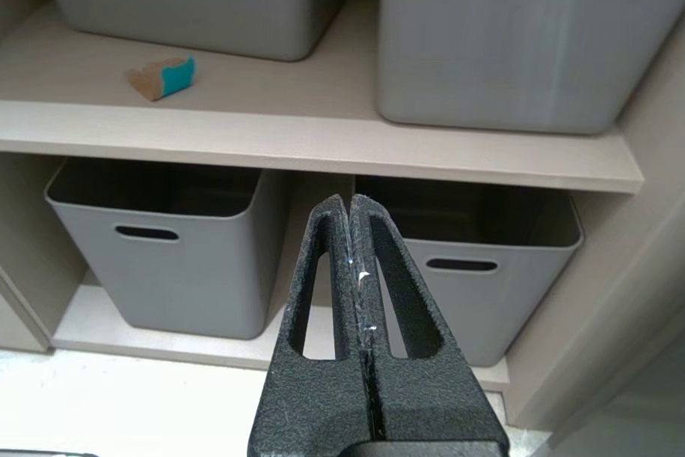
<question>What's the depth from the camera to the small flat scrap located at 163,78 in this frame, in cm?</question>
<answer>50.3 centimeters</answer>
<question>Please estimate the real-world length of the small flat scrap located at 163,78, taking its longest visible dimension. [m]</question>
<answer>0.075 meters</answer>
